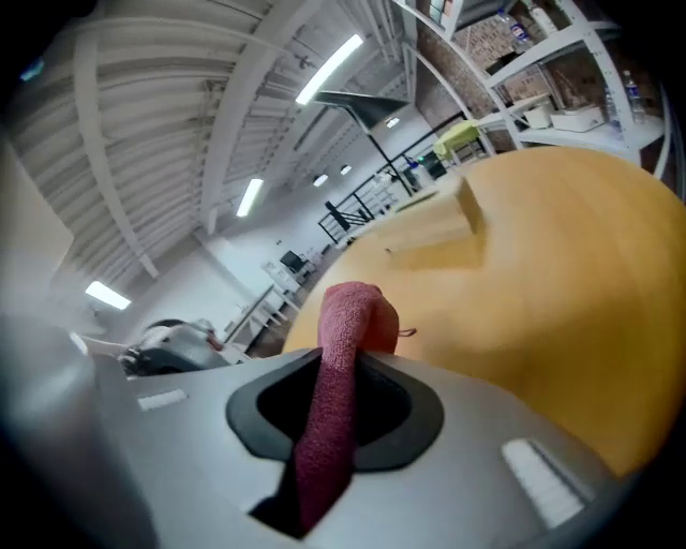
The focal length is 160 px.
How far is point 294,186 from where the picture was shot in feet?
16.380

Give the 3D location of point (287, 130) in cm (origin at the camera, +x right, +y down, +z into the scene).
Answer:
(-108.5, -290.4, 266.8)

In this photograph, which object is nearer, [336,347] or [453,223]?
[336,347]

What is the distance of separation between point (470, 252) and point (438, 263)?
5.9 centimetres

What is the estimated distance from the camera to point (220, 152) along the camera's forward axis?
1.637 metres

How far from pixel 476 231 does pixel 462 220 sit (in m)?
0.039

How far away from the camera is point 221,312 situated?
3.044 meters

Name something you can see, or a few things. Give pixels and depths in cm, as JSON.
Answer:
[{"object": "cloth", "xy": [337, 397], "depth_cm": 7.2}]

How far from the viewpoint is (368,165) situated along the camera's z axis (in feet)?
14.282

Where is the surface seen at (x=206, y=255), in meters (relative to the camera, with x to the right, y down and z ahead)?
(-3.105, -0.329, 3.139)

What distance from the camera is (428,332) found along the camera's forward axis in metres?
0.197

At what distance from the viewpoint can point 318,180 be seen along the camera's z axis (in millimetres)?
4839

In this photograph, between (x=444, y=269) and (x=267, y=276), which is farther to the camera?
(x=267, y=276)

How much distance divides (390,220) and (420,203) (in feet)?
0.277

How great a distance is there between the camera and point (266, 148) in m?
2.730

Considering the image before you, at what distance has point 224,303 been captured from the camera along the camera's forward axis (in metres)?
3.138

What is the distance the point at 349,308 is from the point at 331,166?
571.9 centimetres
